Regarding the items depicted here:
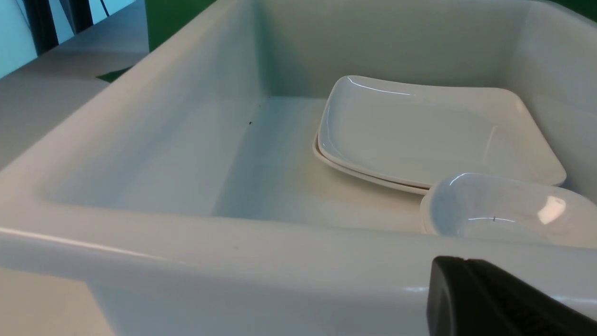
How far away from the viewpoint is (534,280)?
13.1 centimetres

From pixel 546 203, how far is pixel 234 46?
1.049 ft

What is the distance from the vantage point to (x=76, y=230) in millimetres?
147

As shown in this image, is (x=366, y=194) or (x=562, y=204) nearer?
(x=562, y=204)

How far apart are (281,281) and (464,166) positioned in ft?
1.130

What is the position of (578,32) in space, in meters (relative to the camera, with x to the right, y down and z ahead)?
(0.283, -0.137, 0.435)

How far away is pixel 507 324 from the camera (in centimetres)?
8.2

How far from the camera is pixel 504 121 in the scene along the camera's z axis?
497 millimetres

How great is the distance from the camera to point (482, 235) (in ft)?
1.081

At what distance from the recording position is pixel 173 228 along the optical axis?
15.0 cm

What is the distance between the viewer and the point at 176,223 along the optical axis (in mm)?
153

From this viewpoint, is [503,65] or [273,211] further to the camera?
[503,65]

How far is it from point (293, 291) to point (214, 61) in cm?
29.2

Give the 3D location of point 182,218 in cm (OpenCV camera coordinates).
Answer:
(-4.2, 1.8, 15.5)

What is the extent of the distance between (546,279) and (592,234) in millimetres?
219

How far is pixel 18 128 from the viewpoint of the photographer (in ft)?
1.628

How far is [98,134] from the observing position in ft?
0.706

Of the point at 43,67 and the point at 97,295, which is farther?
the point at 43,67

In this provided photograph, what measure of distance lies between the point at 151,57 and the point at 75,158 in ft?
0.436

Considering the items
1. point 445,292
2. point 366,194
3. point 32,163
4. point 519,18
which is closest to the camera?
point 445,292

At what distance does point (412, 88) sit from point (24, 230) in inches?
19.58

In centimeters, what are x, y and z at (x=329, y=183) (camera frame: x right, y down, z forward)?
(3.0, 1.5, 41.9)

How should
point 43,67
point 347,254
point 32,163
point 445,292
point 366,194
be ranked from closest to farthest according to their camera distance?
point 445,292
point 347,254
point 32,163
point 366,194
point 43,67
